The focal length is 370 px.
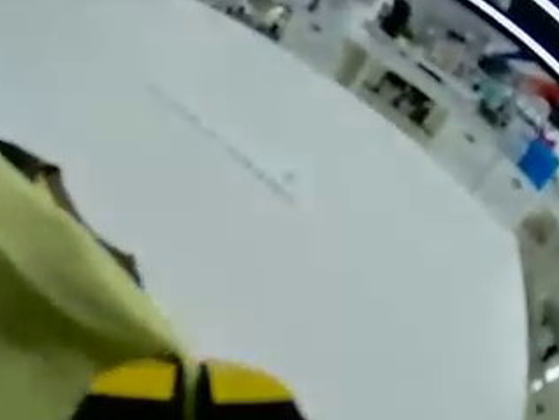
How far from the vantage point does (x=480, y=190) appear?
81.62 inches

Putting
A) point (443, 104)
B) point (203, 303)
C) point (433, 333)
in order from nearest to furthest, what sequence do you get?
point (203, 303) < point (433, 333) < point (443, 104)

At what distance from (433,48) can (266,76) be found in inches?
224.20

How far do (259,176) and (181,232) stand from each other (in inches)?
5.83

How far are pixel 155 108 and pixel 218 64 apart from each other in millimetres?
264

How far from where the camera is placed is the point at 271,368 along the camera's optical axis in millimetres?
257

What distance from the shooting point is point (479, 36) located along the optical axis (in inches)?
196.85

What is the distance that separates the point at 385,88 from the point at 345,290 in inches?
188.66

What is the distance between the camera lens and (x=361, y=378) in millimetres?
287

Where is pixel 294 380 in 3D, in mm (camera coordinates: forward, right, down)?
(258, 17, 127)

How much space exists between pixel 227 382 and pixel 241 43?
0.872 metres

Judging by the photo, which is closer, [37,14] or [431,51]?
[37,14]

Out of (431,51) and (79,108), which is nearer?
(79,108)

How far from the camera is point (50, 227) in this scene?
12.9cm

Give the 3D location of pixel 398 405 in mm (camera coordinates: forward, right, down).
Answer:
(282, 114, 168)

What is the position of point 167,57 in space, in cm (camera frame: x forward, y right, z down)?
(58.2, -18.5, -26.8)

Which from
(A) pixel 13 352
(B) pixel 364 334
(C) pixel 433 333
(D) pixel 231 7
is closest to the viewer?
(A) pixel 13 352

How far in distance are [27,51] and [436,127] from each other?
222.7 centimetres

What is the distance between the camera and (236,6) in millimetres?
2717

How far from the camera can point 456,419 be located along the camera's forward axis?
0.975 feet

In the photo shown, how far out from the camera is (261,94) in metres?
0.631

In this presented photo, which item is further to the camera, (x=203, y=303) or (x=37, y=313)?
(x=203, y=303)

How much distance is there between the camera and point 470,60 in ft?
16.679
